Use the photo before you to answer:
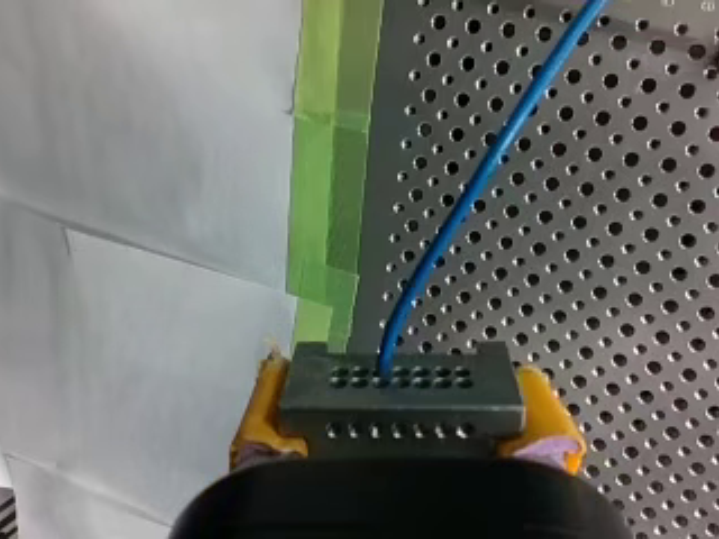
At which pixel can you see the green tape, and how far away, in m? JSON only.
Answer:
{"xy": [347, 169], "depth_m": 0.433}

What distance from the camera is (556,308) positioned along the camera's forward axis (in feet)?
1.356

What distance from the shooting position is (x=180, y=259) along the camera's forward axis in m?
0.496

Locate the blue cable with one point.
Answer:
(475, 192)

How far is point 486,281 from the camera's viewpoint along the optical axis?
0.424m

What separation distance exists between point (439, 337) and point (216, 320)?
0.167 metres

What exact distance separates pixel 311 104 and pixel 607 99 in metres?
0.177

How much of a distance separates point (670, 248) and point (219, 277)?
299 mm

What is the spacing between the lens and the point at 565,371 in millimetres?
423

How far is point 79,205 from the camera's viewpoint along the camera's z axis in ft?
1.697

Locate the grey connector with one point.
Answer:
(403, 389)

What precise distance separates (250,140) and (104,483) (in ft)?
1.146

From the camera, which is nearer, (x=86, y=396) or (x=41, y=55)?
(x=41, y=55)

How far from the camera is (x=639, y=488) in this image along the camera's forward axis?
0.427 metres

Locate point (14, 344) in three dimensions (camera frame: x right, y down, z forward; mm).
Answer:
(-290, 64, 586)

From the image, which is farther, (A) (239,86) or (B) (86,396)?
(B) (86,396)

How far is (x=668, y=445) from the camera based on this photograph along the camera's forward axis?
16.28 inches

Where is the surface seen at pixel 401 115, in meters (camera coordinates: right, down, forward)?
(0.025, -0.093, 0.413)

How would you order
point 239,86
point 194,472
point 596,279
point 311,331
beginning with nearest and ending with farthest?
point 596,279 < point 239,86 < point 311,331 < point 194,472

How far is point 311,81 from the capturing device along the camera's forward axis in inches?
16.73
